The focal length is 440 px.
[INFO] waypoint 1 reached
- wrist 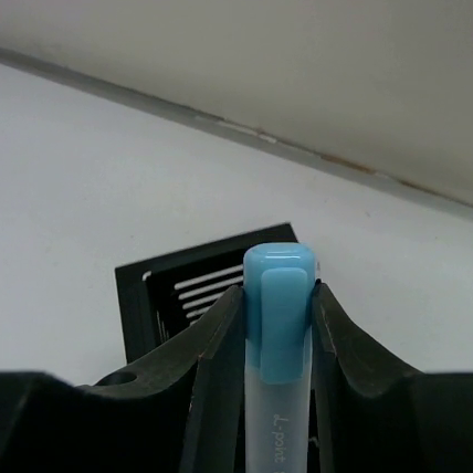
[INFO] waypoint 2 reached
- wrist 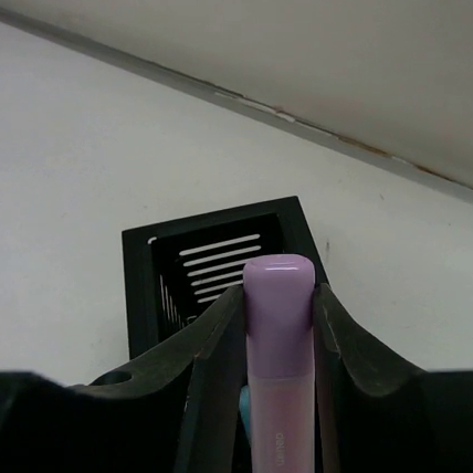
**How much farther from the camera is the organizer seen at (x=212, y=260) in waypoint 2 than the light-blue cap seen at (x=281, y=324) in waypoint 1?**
0.140 m

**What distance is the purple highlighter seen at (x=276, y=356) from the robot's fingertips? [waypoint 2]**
Around 0.020 m

